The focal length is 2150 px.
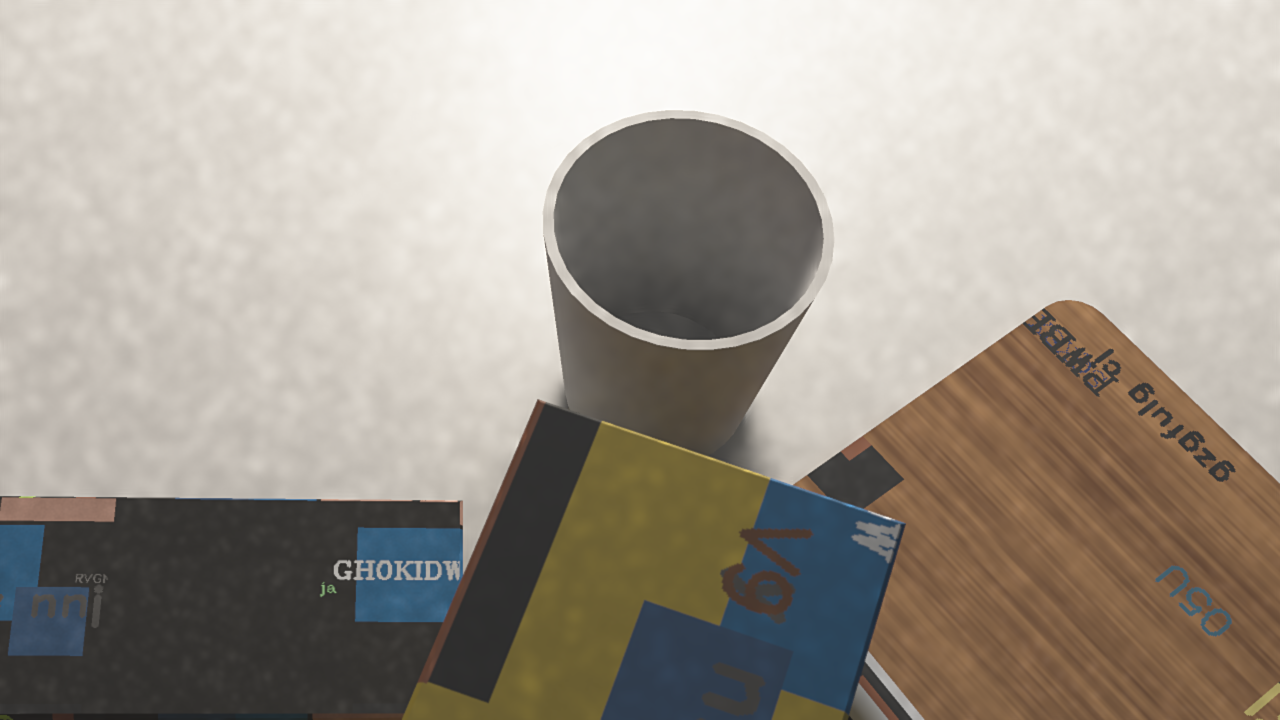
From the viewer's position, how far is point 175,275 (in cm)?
66.9

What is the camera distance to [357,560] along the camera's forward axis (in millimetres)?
536

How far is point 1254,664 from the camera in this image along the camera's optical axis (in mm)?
632

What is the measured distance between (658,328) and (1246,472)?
0.187m

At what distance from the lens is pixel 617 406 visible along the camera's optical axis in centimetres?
61.7

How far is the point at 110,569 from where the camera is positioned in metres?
0.528

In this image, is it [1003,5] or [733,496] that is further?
[1003,5]

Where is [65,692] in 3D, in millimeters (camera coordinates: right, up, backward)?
(-136, -79, -510)

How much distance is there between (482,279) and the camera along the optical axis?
679 mm

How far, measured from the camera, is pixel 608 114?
2.361 feet

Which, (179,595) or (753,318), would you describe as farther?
(753,318)

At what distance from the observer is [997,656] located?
0.625 m

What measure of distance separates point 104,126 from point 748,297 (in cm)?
21.8

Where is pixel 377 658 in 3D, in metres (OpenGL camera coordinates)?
(-0.064, -0.072, -0.523)

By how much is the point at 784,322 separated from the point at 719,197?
68 millimetres

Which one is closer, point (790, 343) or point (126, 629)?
point (126, 629)

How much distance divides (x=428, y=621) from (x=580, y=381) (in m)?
0.115

